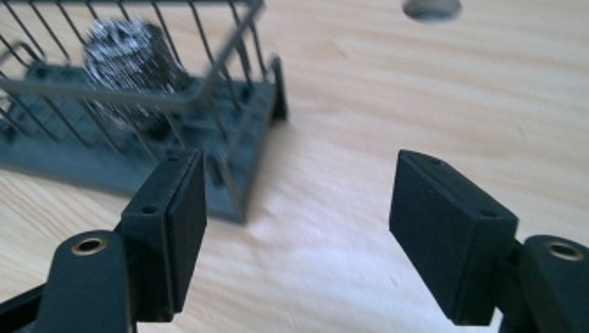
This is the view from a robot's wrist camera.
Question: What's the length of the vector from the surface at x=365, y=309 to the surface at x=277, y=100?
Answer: Roughly 15.2 centimetres.

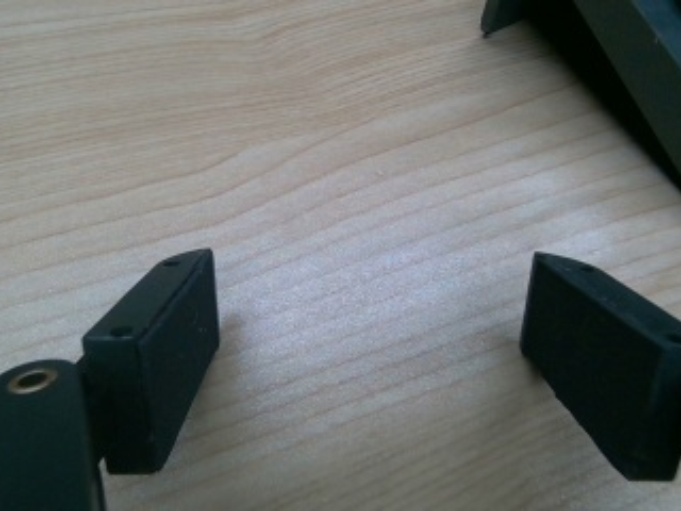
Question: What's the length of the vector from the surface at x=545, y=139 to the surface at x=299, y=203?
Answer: Roughly 7.7 centimetres.

